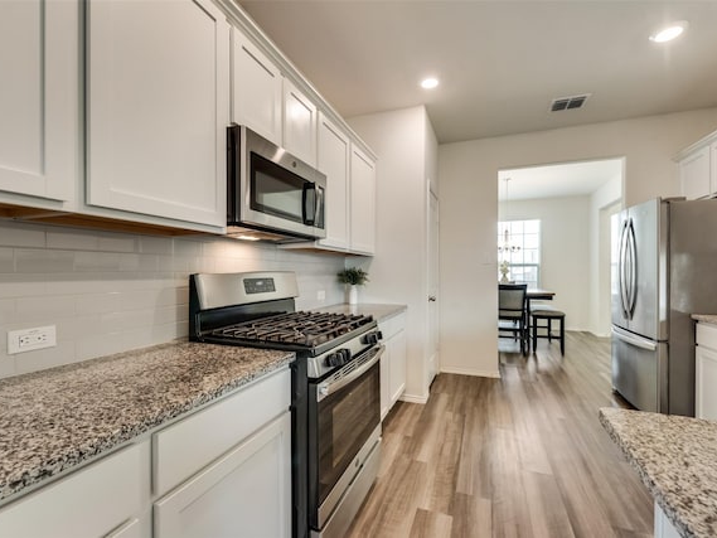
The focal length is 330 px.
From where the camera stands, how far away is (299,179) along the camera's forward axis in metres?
1.88

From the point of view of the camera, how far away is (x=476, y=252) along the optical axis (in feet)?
12.5

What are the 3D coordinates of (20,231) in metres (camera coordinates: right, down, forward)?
(-1.03, -0.12, 1.05)

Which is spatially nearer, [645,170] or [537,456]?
[537,456]

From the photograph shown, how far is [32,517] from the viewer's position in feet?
1.89

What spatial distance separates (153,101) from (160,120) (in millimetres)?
58

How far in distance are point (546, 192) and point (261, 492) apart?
22.4 ft

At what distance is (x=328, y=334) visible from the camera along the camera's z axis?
148 cm

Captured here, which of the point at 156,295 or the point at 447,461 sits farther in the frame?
the point at 447,461

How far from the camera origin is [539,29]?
2096 mm

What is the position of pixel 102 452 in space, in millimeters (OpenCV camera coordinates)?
(-517, 372, 687)

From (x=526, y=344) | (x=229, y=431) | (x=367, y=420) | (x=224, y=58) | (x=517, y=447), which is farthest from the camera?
(x=526, y=344)

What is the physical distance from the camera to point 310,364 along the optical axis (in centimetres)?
131

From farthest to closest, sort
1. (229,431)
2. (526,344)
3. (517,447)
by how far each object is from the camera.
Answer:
(526,344) > (517,447) > (229,431)

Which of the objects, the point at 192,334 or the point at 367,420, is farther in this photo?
the point at 367,420

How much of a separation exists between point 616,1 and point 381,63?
56.4 inches

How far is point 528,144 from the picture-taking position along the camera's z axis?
3.69m

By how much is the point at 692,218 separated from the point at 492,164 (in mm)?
1880

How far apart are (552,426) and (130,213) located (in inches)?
119

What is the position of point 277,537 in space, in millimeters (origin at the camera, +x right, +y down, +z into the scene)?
(-294, 981, 1227)

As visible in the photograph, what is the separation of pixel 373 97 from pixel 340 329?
89.4 inches

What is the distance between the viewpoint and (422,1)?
74.7 inches

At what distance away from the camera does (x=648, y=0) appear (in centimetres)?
185
